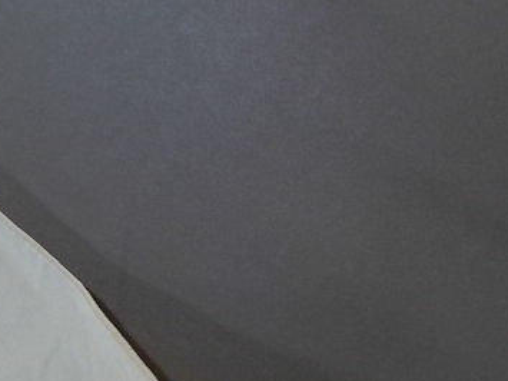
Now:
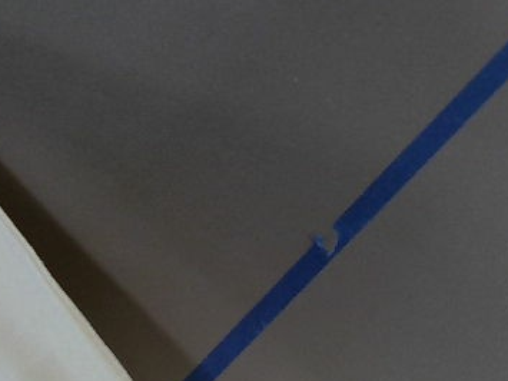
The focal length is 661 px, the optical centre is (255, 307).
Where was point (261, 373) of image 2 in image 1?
out of view
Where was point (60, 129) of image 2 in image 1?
out of view
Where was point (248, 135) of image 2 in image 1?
out of view
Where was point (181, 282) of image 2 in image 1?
out of view
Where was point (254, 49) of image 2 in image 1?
out of view
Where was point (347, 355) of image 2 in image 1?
out of view
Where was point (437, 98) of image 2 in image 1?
out of view
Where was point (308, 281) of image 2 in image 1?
out of view
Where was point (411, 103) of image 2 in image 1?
out of view
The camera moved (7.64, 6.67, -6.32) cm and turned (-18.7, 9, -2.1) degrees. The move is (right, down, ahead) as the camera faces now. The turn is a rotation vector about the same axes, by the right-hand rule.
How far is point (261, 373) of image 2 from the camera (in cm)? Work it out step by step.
Same point in image 1: out of view, so can't triangulate
Estimated depth ≈ 29.4 cm
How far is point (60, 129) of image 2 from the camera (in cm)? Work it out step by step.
Same point in image 1: out of view, so can't triangulate
Estimated depth ≈ 28.5 cm
